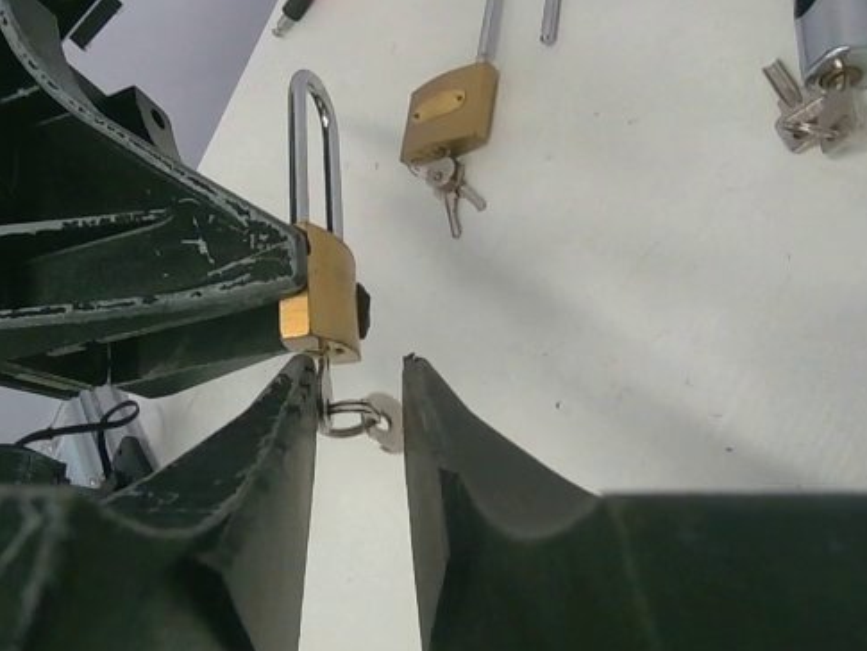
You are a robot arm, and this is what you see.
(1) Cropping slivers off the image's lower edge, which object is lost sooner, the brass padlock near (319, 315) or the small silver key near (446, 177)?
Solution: the brass padlock
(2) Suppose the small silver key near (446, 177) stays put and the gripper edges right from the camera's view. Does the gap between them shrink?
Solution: yes
